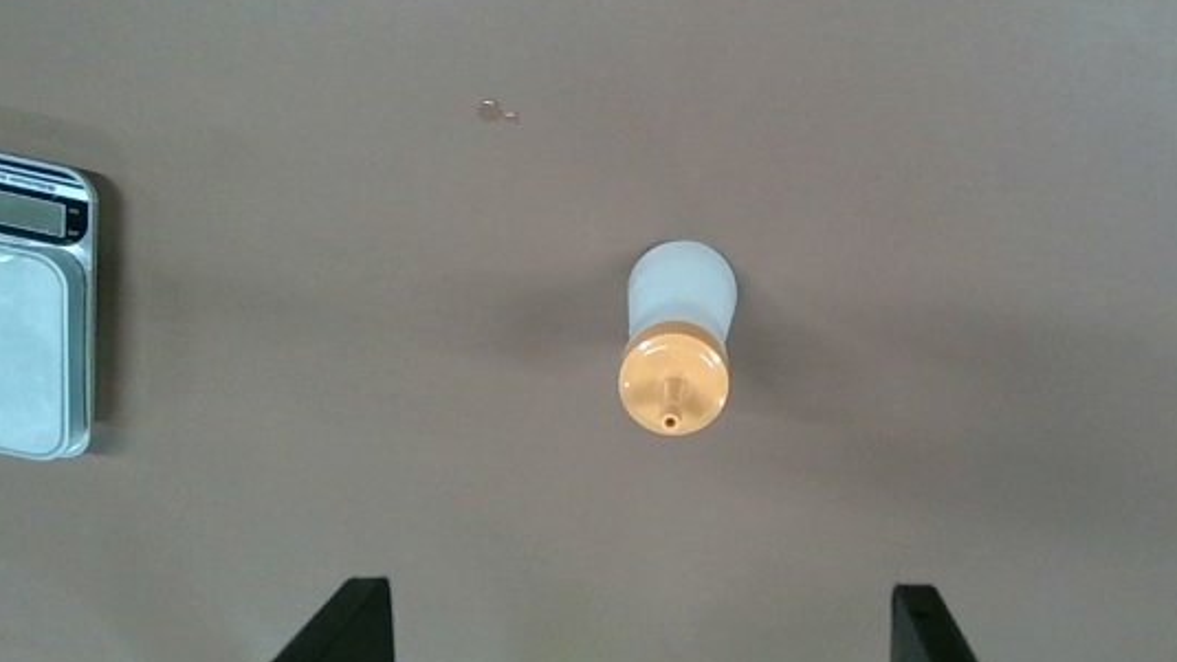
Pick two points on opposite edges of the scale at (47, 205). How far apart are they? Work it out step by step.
Physical span ≈ 19.7 cm
Edge pixels: (46, 163), (46, 458)
Span in pixels = 458 − 163 = 295 px
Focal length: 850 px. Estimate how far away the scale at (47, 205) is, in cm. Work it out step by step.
Distance = focal length × physical span / span in pixels = 850 × 19.7 / 295 = 56.8 cm
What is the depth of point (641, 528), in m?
0.613
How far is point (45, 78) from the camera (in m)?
0.531
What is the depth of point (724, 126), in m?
0.531
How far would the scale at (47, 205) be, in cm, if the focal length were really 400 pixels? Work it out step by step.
Distance = focal length × physical span / span in pixels = 400 × 19.7 / 295 = 26.7 cm
